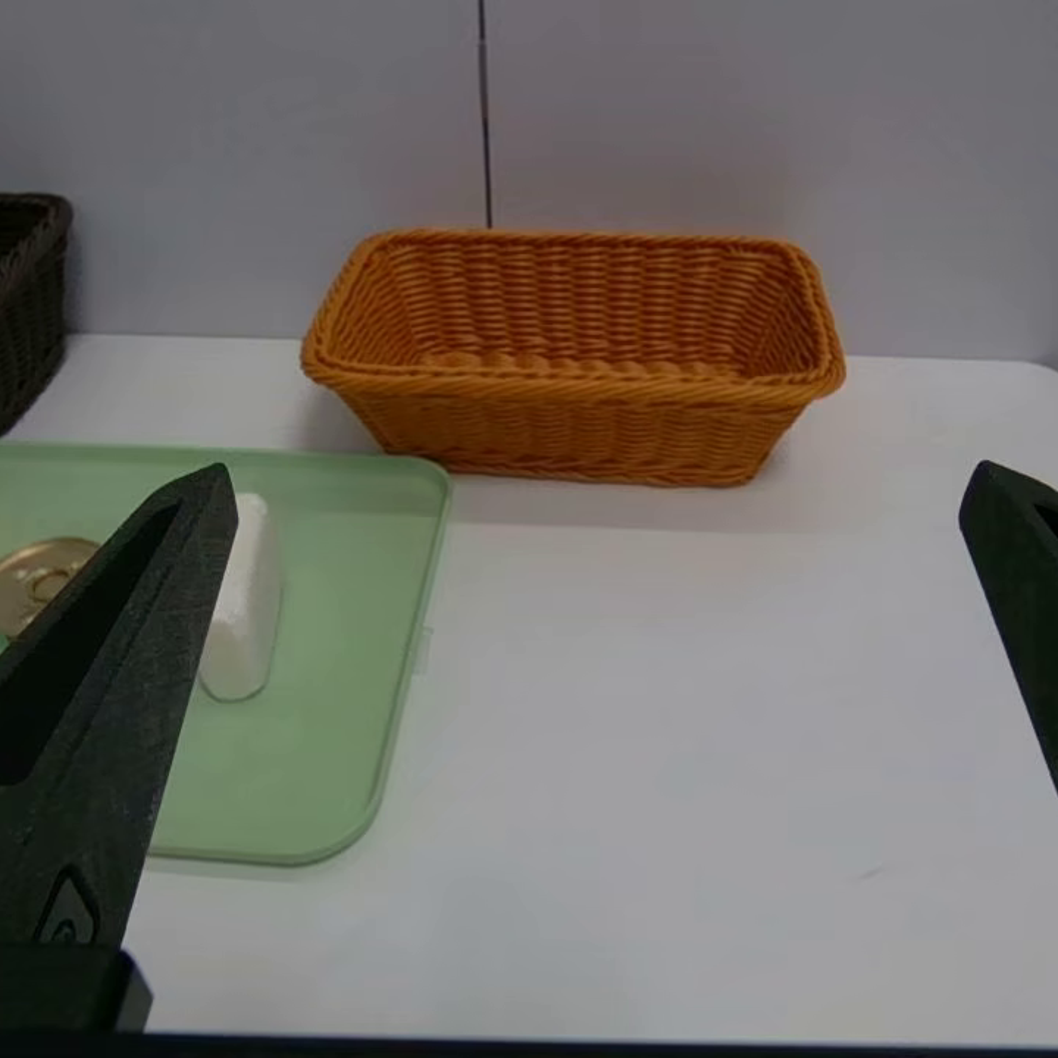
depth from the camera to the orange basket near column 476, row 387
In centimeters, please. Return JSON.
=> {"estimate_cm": 49.2}
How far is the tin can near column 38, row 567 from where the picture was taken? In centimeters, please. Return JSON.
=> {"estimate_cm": 46.6}
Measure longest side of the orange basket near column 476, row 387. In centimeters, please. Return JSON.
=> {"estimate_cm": 28.9}
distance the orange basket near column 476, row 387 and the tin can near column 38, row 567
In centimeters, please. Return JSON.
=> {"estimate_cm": 23.5}
